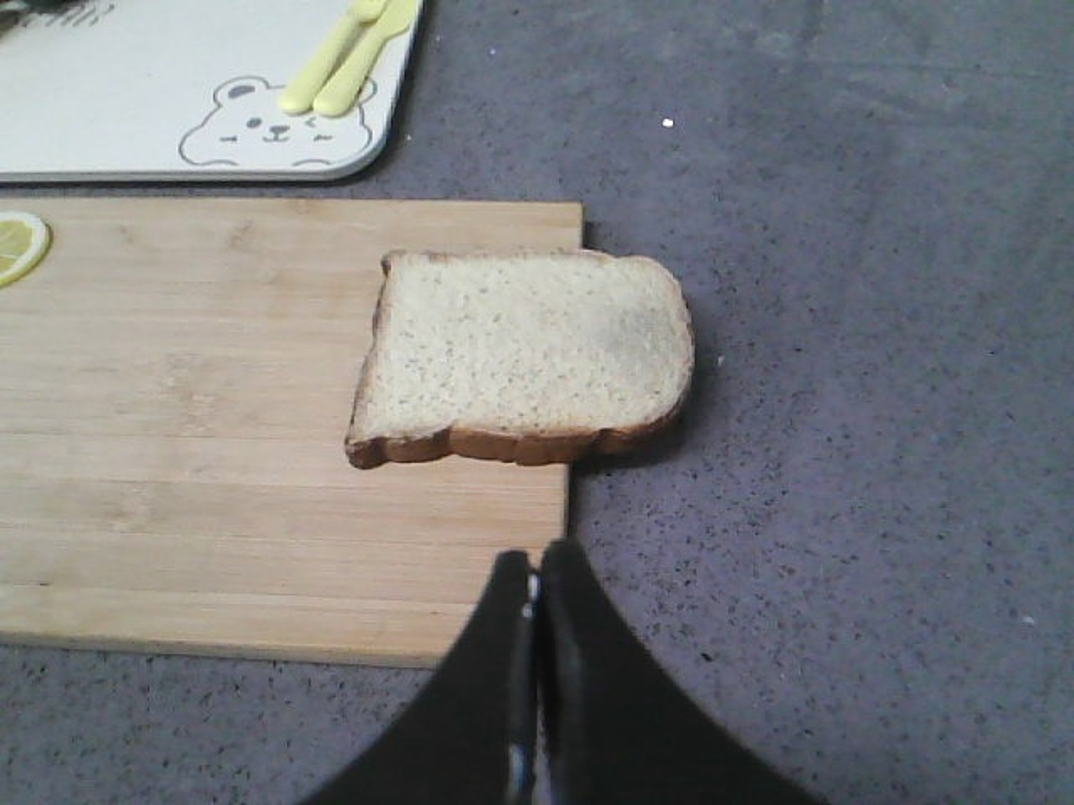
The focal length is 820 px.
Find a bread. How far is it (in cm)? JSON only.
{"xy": [521, 356], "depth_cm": 34.3}
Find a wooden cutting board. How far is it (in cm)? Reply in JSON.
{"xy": [188, 512], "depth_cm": 32.5}
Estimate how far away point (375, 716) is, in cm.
28.9
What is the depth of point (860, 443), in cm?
34.5
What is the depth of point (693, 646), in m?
0.298
